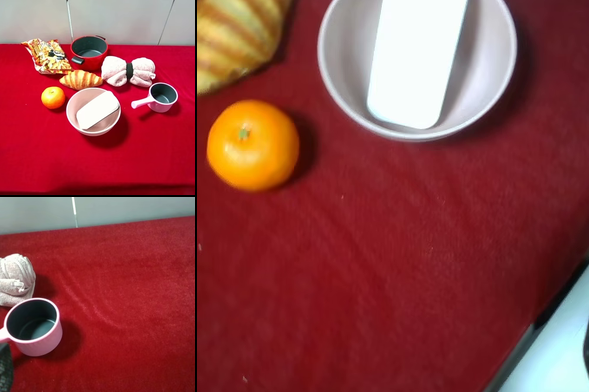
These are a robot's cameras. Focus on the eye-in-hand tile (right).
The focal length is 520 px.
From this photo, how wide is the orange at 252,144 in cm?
Around 7.4cm

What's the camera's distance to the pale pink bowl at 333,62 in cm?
Around 42.9cm

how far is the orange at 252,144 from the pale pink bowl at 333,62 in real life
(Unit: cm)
Around 9.3cm

